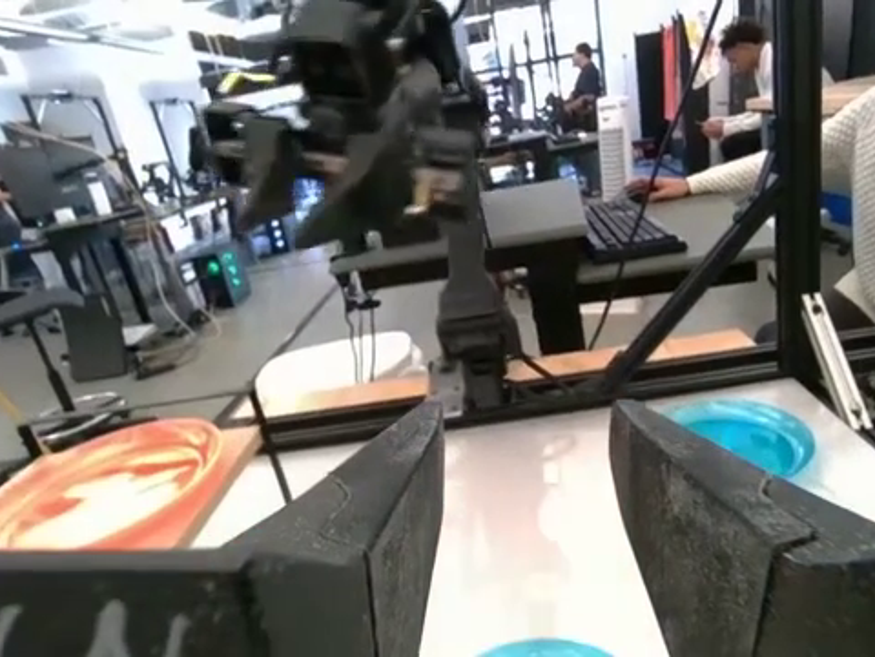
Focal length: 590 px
Quick check: fingertips to the orange plate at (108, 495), along the approach axis, how far? approximately 24.6 cm
State whether the orange plate appears left or right of the gripper. left
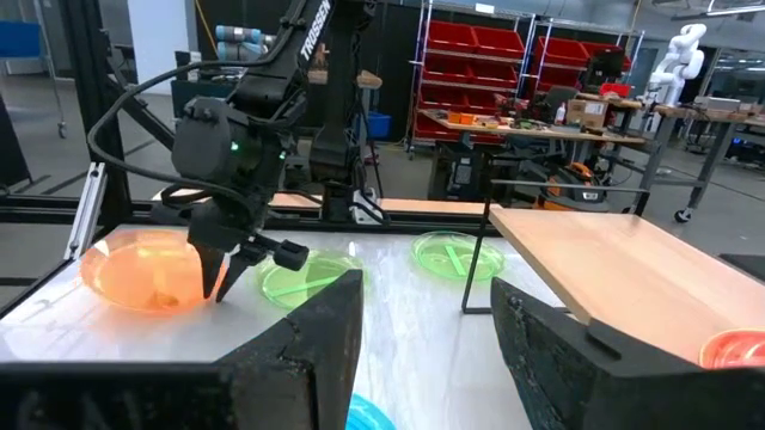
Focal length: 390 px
Quick check: fingertips to the green plate at (288, 287), along the approach axis, how far? approximately 33.7 cm
State whether the green plate at (288, 287) appears left or right of the gripper. left
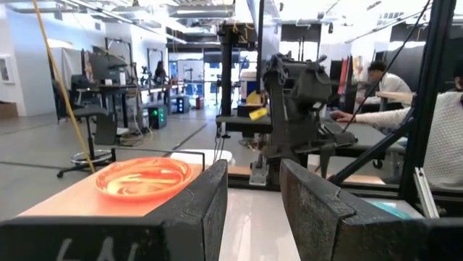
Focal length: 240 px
Quick check: fingertips to the orange plate at (142, 178), along the approach axis, how far? approximately 25.6 cm
State whether the orange plate at (142, 178) appears left or right of the gripper. left
